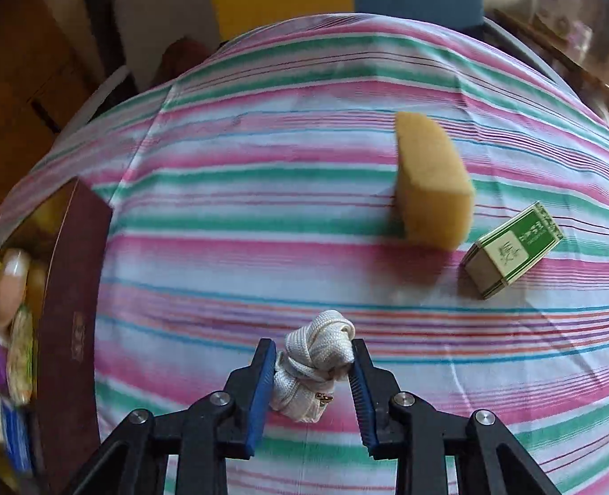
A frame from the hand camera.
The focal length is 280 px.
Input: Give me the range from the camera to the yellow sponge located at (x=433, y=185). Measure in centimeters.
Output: Depth: 11.7 cm.
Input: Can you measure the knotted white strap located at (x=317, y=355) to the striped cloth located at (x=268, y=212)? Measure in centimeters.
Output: Around 10.8 cm, point to point.
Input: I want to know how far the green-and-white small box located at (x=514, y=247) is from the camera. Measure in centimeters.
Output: Roughly 11.9 cm.
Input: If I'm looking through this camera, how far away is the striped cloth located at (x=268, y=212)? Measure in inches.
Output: I'd say 7.3 in.
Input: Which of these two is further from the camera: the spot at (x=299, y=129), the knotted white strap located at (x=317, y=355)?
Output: The spot at (x=299, y=129).
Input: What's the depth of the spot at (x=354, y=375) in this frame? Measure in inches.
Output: The spot at (x=354, y=375) sits about 3.7 in away.
